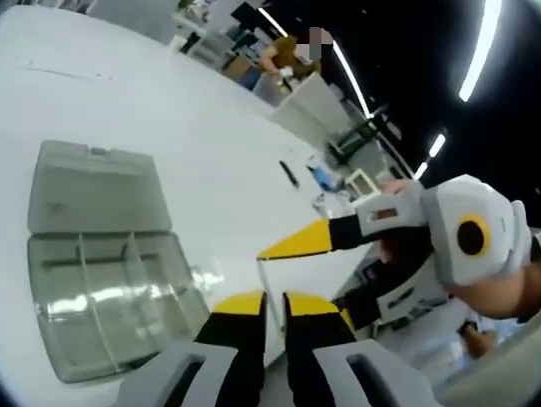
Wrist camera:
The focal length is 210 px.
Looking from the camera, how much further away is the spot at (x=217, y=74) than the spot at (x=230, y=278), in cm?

69.9 cm

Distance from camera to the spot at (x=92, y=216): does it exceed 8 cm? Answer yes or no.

yes

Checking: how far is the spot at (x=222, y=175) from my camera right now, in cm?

43.3 cm

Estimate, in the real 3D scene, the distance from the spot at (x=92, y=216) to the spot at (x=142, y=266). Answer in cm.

7.8 cm

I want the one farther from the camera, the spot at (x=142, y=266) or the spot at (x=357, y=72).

the spot at (x=357, y=72)

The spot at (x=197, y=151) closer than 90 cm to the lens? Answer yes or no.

yes

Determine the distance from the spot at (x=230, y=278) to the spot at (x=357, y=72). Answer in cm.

510.5 cm

